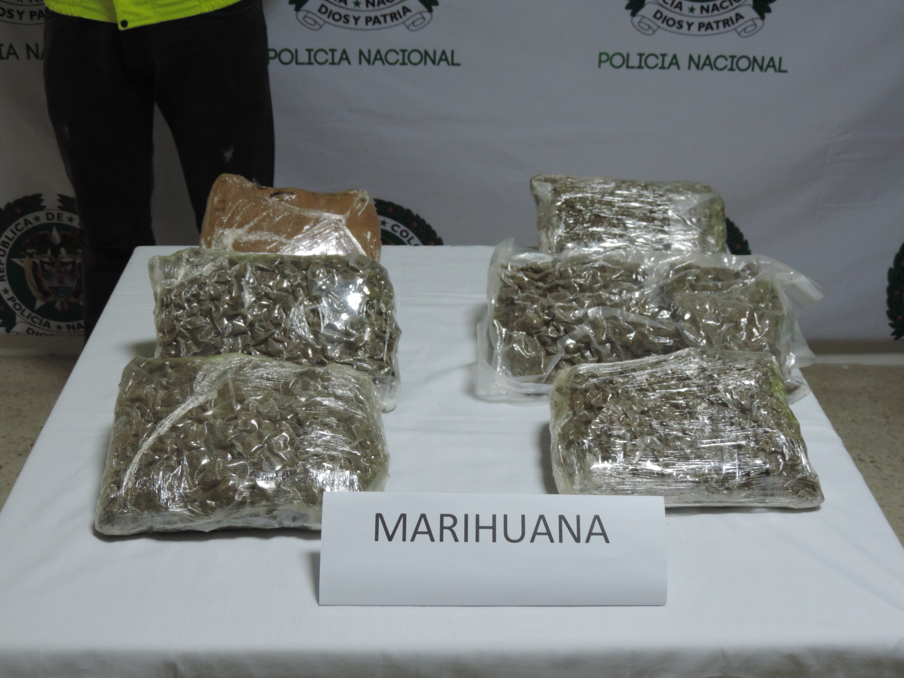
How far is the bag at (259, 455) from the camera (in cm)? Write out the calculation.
Edges: (106, 457), (387, 448)
Actual size ~ 26.7 cm
Size in pixels = sqrt((387 - 106)**2 + (457 - 448)**2) = 281 px
Focal length ~ 1230 px
Depth = focal length * actual size / size in pixels = 1230 * 26.7 / 281 = 116.9 cm
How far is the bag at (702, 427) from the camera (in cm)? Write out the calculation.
Edges: (549, 425), (799, 429)
Actual size ~ 24.5 cm
Size in pixels = sqrt((799 - 549)**2 + (429 - 425)**2) = 250 px
Depth = focal length * actual size / size in pixels = 1230 * 24.5 / 250 = 120.5 cm
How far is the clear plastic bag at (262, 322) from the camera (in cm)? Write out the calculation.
Edges: (154, 323), (400, 333)
Actual size ~ 26.6 cm
Size in pixels = sqrt((400 - 154)**2 + (333 - 323)**2) = 246 px
Depth = focal length * actual size / size in pixels = 1230 * 26.6 / 246 = 133.0 cm
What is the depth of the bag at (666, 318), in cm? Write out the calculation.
Edges: (478, 330), (812, 352)
Actual size ~ 36.6 cm
Size in pixels = sqrt((812 - 478)**2 + (352 - 330)**2) = 335 px
Depth = focal length * actual size / size in pixels = 1230 * 36.6 / 335 = 134.4 cm
